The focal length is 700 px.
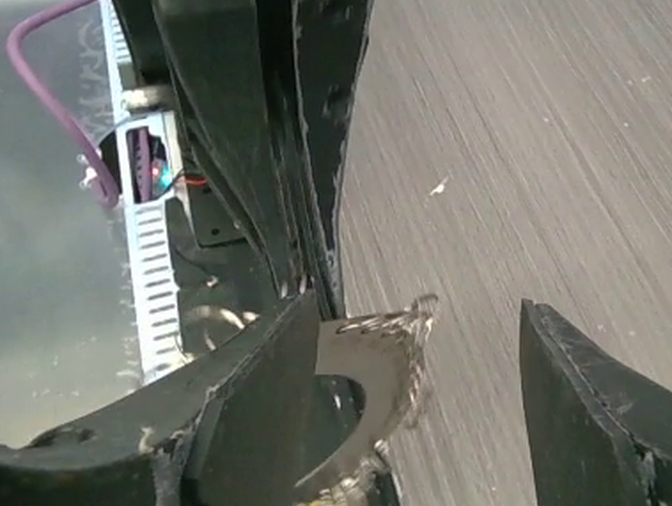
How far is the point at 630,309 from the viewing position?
1.608 feet

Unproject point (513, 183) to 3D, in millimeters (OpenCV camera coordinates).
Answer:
(145, -57, 556)

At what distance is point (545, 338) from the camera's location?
0.115 m

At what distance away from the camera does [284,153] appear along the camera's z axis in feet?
0.653

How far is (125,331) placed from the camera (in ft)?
1.620

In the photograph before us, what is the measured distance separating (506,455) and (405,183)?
0.745 feet

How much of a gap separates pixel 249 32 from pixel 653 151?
0.500m

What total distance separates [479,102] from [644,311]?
234 mm

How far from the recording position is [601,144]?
0.575 metres

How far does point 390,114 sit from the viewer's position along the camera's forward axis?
23.58 inches

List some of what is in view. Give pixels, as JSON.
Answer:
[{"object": "keyring", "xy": [380, 368]}]

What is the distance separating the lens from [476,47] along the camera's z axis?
643mm

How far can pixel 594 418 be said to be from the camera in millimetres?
82

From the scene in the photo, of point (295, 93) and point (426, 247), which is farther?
point (426, 247)

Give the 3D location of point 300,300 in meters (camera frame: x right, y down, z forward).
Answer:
(-0.007, 0.010, 0.143)

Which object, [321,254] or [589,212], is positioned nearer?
[321,254]

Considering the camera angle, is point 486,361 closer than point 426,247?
Yes

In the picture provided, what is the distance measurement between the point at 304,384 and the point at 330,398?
0.332 meters
